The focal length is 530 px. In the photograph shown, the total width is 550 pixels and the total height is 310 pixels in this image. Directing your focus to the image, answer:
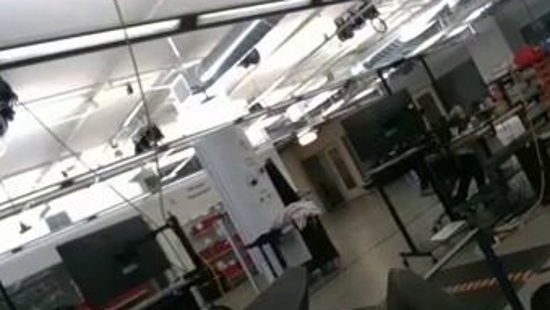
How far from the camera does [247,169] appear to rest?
5.199 m

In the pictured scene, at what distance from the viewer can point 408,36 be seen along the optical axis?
5205mm

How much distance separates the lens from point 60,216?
4804 mm

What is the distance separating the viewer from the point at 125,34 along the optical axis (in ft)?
11.477

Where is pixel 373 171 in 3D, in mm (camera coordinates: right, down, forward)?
(755, 128, 3965)

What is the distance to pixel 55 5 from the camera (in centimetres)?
344.6

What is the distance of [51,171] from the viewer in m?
4.951

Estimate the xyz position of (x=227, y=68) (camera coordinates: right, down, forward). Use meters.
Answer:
(-0.405, -0.746, 4.730)

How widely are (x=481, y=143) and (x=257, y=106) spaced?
210.3cm

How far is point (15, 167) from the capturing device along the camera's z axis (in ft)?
15.790

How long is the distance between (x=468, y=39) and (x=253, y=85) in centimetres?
219.3

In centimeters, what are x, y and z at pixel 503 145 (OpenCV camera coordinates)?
(167.0, -6.9, 375.9)

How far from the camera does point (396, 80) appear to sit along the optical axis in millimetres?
4982

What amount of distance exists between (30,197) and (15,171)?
323 millimetres

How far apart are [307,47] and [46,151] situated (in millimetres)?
2552

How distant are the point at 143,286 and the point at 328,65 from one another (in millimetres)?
2909

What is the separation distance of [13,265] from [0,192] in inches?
27.30

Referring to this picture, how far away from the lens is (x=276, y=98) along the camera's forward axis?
5.098 meters
